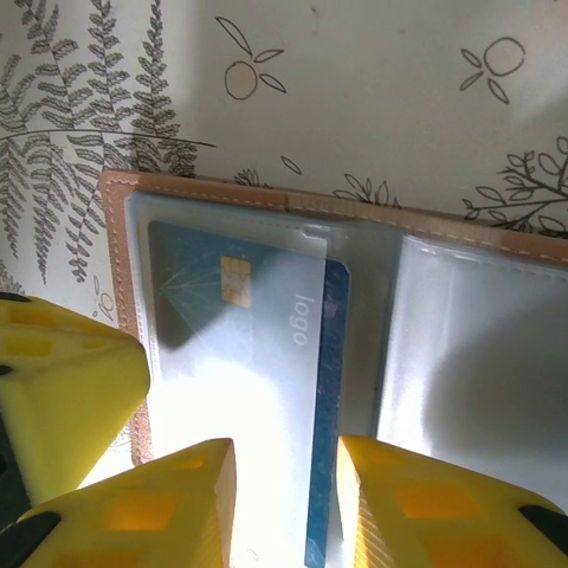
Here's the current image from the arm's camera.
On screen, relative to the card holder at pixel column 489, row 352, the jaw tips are lower.
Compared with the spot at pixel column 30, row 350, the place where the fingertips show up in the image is lower.
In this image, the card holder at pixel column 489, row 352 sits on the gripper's right.
